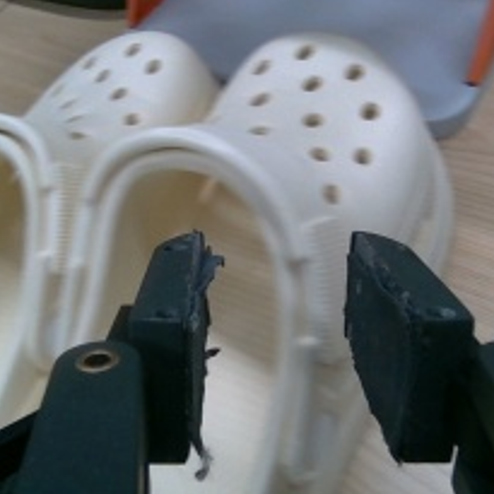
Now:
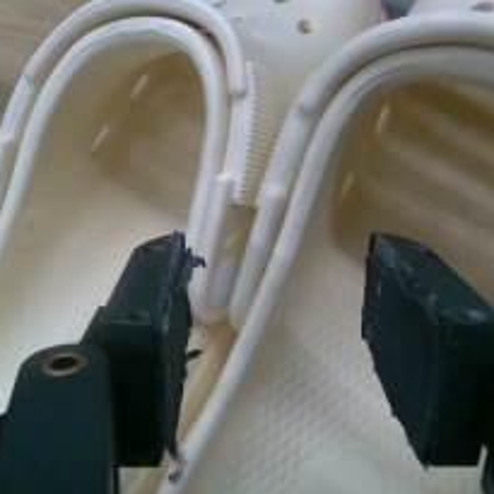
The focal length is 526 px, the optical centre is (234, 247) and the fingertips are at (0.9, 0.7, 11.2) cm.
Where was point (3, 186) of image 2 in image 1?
out of view
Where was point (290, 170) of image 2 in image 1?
[86, 245]
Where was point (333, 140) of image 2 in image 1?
[114, 221]
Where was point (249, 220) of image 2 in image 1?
[63, 286]
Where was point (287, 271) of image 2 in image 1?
[94, 324]
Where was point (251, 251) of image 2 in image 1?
[65, 311]
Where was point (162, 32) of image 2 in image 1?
out of view
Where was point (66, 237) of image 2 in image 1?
out of view
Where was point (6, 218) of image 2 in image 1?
out of view
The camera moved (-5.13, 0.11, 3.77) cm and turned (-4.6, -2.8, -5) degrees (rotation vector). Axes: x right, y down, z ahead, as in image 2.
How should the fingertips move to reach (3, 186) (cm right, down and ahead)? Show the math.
Same point in image 1: out of view, so can't triangulate
Depth ≈ 18.1 cm
Right of the camera = (x − centre x) × depth ÷ focal length = (3 − 234) × 18.1 ÷ 526 = -7.9 cm
Down from the camera = (y − centre y) × depth ÷ focal length = (186 − 247) × 18.1 ÷ 526 = -2.1 cm
Offset = (right, down, depth) − fingertips = (-7.9, -2.1, 18.1) − (0.9, 0.7, 11.2) = (-8.8, -2.8, 6.9) cm
If I closed now, would that point be between the fingertips? no
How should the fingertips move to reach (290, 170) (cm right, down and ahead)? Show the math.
Same point in image 1: (86, 245)
Lens distortion: small
Without the rotation = (86, 245) rotated by (4.6, 2.8, 5) degrees = (115, 191)
Shift in x = 115 − 290 = -175 px
Pixels from centre = 115 − 234 = -119 px
Depth = (focal length × move right − pixels from centre × move ahead) ÷ shift = (526 × (-5.13) − (-119) × 3.77) ÷ (-175) = (-2698.38 − (-448.63)) ÷ (-175) = -2249.75 ÷ (-175) = 12.9 cm
Right of the camera = (x − centre x) × depth ÷ focal length = (290 − 234) × 12.9 ÷ 526 = 1.4 cm
Down from the camera = (y − centre y) × depth ÷ focal length = (170 − 247) × 12.9 ÷ 526 = -1.9 cm
Offset = (right, down, depth) − fingertips = (1.4, -1.9, 12.9) − (0.9, 0.7, 11.2) = (0.5, -2.6, 1.7) cm
If I closed now, would that point be between the fingertips? no
